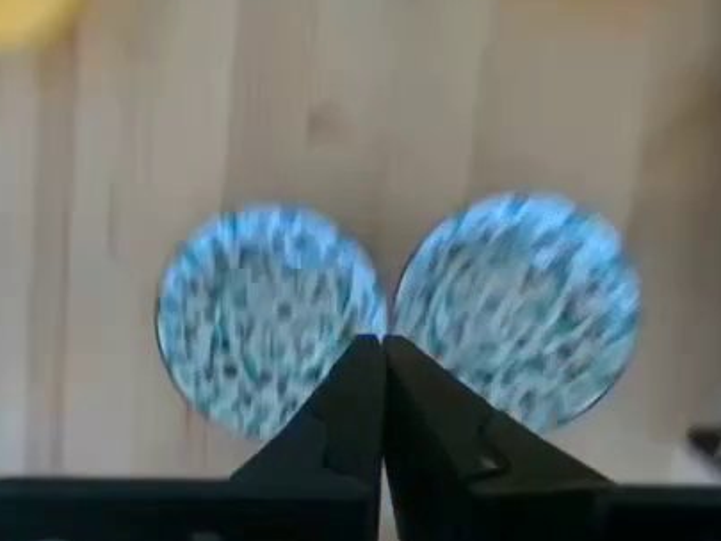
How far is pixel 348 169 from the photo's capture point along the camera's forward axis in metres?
0.343

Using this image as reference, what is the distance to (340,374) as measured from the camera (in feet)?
0.277

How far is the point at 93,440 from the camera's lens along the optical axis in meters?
0.373

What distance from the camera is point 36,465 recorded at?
0.378 m

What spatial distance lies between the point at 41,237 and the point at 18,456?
0.154m

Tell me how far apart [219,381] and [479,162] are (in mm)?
196

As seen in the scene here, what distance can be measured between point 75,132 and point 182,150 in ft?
0.234

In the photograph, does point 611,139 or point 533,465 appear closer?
point 533,465

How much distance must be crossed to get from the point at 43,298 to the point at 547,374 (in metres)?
0.319

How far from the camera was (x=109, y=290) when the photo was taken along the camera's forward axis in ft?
1.182

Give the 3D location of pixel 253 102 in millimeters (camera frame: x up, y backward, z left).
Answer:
(102, -342, 65)

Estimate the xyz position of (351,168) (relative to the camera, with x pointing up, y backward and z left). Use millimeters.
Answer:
(61, -342, 6)

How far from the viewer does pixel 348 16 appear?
33.3 centimetres

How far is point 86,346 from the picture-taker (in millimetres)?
366

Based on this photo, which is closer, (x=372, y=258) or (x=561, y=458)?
(x=561, y=458)

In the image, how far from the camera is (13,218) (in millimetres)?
360

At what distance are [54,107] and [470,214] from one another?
0.266m

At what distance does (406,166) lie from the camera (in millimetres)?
340

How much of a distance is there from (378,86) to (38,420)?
31.4 cm

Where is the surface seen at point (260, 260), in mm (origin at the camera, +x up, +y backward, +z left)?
(6, -313, 56)

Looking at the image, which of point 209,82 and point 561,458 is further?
point 209,82
